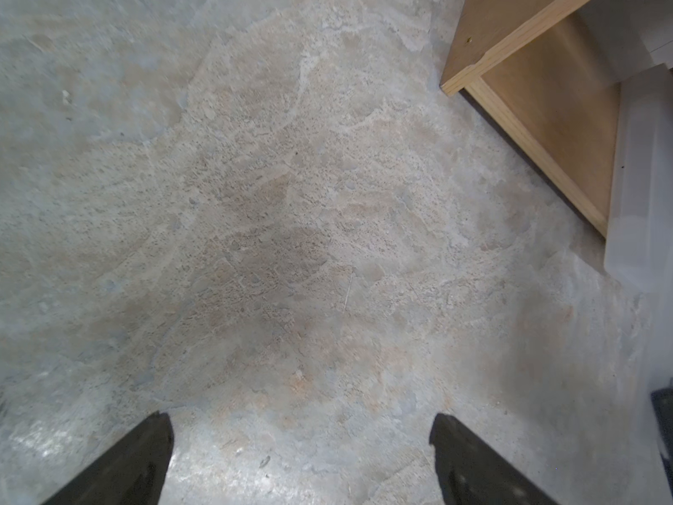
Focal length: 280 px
Q: From the camera, how far is the spot at (173, 24), in cm? Reply in plain English.
A: Maybe 12.8 cm.
Q: From the camera, how far is the spot at (348, 235), in cm? Reply in plain English.
A: Maybe 16.9 cm.
Q: From the camera, how far is the spot at (231, 473), in cm? Reply in plain English.
A: Maybe 12.4 cm.
Q: From the camera, how far is the spot at (595, 240), in cm? Reply in plain English.
A: Maybe 32.6 cm.
